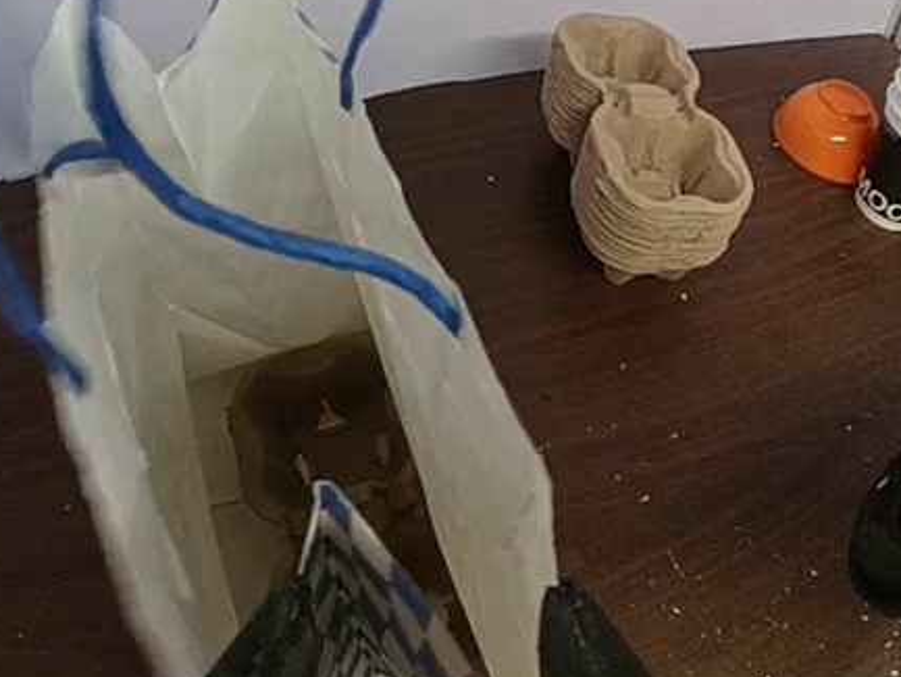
Question: How far off are the gripper fingertips from the brown pulp carrier tray near 329,436?
Answer: about 11.8 in

